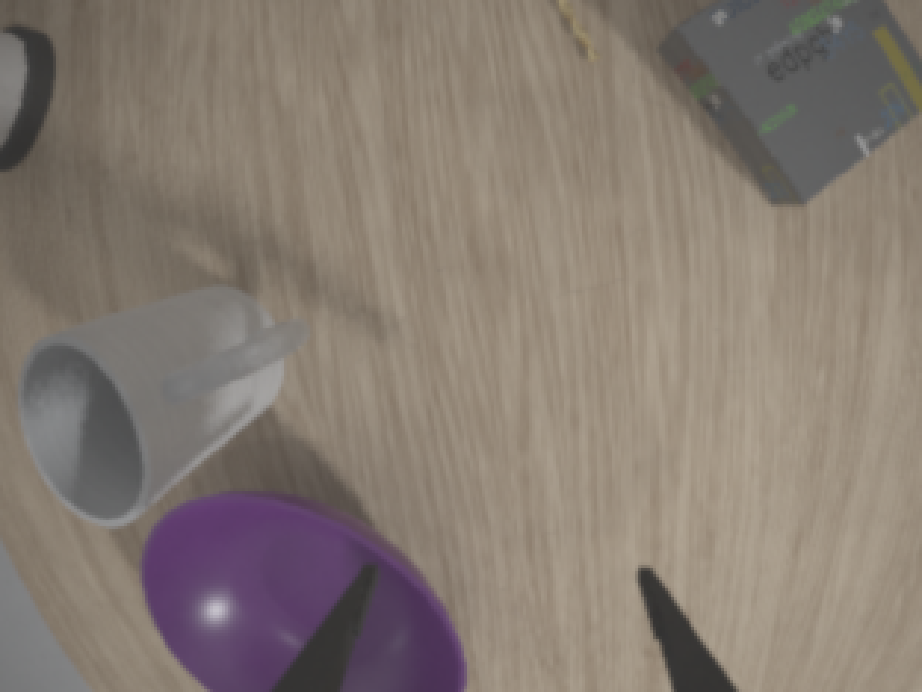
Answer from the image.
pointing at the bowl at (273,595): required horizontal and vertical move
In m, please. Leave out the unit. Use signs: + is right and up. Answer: -0.135, -0.089
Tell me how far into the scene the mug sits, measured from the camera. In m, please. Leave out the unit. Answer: 0.128
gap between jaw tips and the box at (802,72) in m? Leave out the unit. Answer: 0.208
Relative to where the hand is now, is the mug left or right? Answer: left
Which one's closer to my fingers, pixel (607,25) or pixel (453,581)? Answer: pixel (453,581)
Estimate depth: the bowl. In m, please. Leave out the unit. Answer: 0.264
